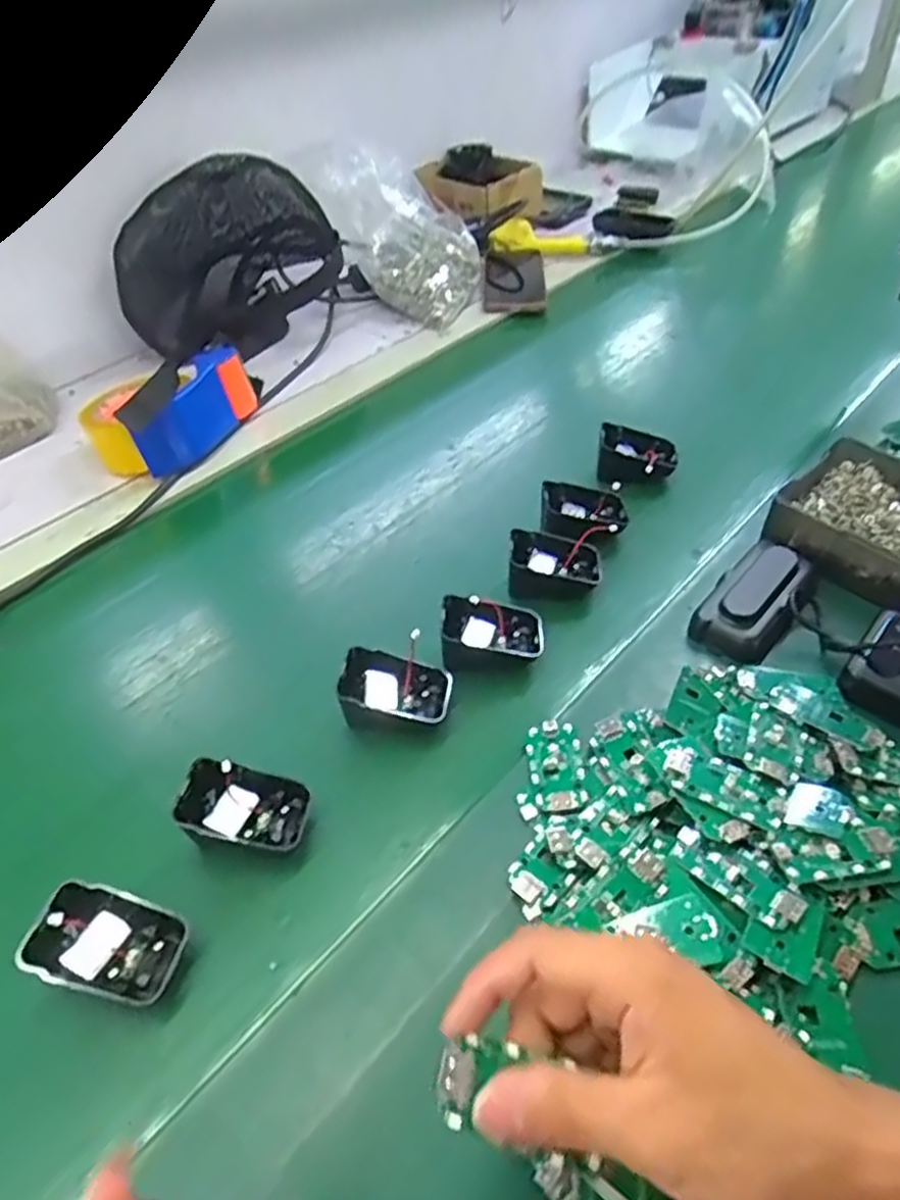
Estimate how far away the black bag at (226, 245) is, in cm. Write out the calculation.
Opposite edges: (113, 250), (340, 250)
True size ≈ 25.4 cm
Apparent size = 340 − 113 = 227 px
Focal length ≈ 740 px
Depth = focal length × true size / apparent size = 740 × 25.4 / 227 = 82.8 cm
